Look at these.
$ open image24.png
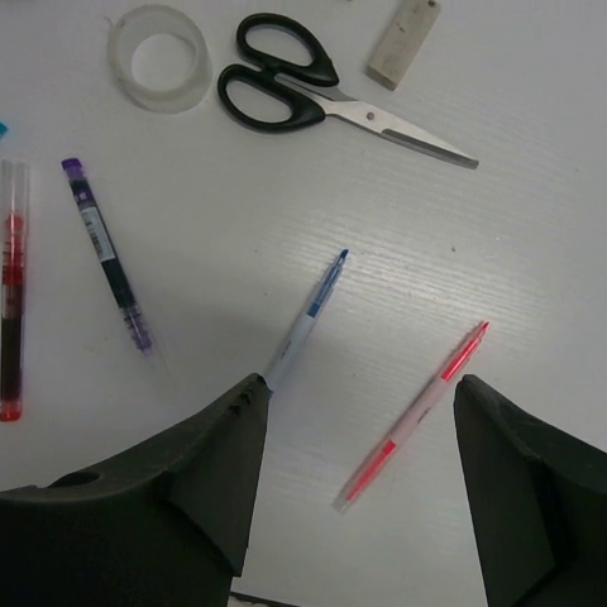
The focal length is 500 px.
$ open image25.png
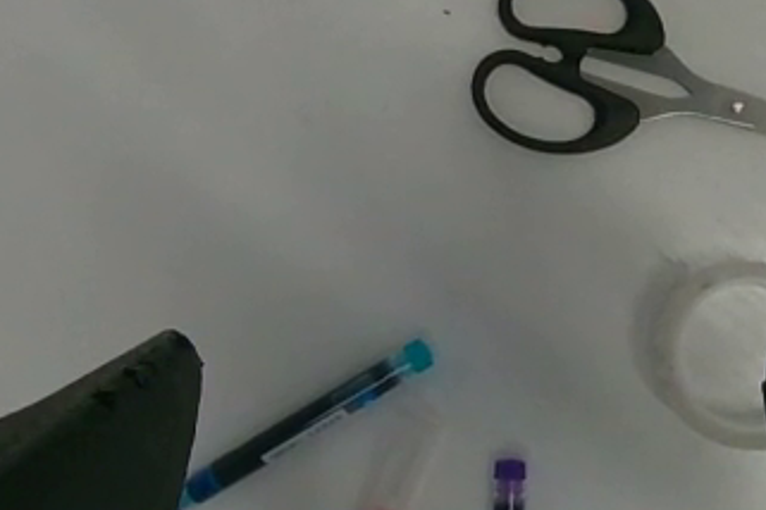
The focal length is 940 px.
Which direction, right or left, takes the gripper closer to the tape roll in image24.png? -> left
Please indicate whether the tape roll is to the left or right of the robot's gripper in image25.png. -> right
